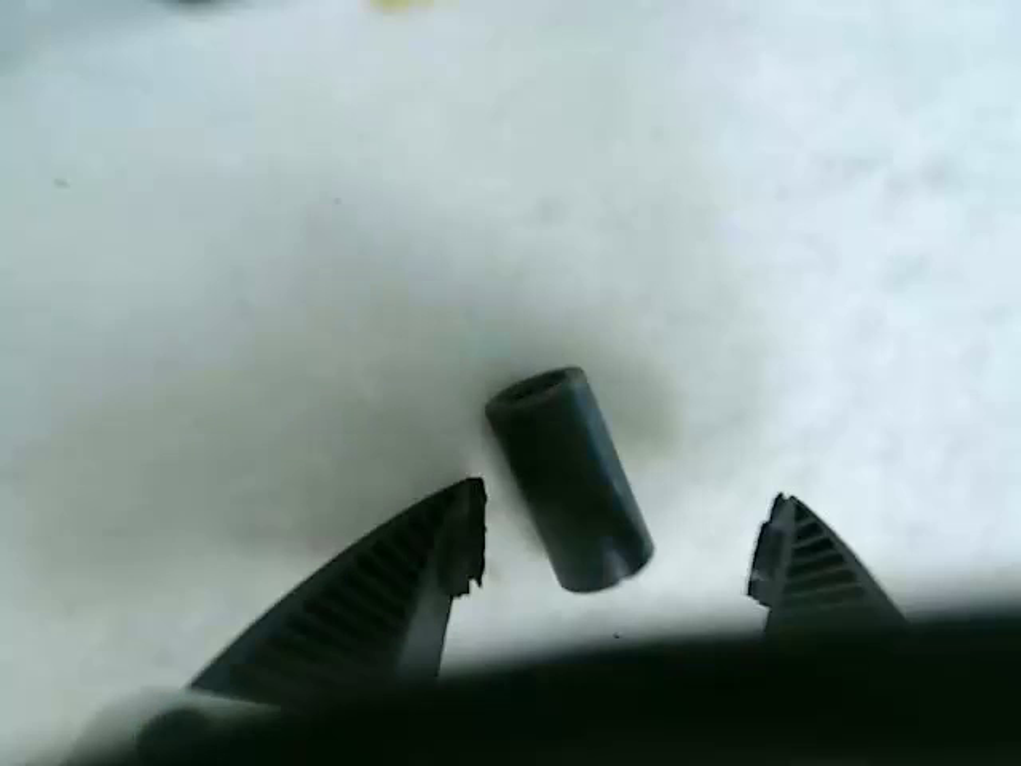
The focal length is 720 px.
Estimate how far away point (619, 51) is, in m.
0.13
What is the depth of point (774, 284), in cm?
14.4
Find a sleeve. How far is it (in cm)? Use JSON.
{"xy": [570, 481], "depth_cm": 11.6}
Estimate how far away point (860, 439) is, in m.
0.15
